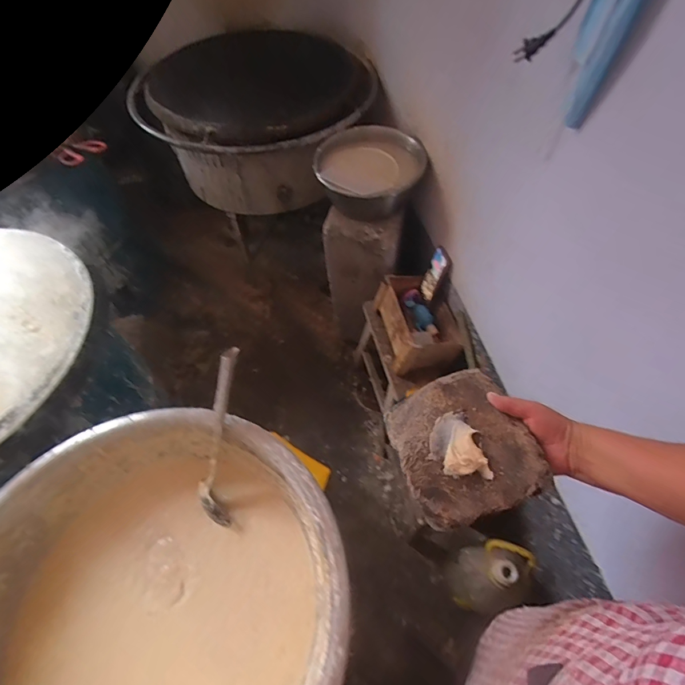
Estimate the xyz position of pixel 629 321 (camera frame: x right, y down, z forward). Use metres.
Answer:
(0.417, -0.031, 0.566)

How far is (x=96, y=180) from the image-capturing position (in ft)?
4.252

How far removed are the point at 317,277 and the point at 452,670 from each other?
1463 millimetres

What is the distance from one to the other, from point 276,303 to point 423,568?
1.115 meters

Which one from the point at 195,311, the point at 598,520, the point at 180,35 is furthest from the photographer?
the point at 180,35

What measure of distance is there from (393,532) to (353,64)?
1.543 meters

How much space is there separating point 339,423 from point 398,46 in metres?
1.203

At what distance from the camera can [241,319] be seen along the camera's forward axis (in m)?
1.639

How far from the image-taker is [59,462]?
621 mm

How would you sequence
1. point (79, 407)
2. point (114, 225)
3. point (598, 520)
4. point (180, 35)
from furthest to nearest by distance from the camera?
point (180, 35) > point (114, 225) > point (79, 407) > point (598, 520)

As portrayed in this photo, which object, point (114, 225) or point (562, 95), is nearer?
point (562, 95)

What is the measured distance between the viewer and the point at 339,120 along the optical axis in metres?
1.111

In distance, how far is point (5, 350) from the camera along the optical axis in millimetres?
684

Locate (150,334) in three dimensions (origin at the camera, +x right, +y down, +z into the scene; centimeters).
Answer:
(-71.6, -3.1, 144.8)

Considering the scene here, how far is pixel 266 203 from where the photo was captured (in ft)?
4.292

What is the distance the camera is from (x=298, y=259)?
1816mm

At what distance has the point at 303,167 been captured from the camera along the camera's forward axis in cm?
118.1

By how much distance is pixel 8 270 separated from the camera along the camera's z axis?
31.32 inches

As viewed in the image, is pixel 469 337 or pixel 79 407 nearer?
pixel 79 407

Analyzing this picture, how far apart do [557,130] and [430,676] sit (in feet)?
3.921

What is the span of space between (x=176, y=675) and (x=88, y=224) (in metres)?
1.279

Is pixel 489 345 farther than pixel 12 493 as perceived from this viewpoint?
Yes

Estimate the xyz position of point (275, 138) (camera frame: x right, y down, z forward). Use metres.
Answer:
(-0.185, -0.564, 1.074)
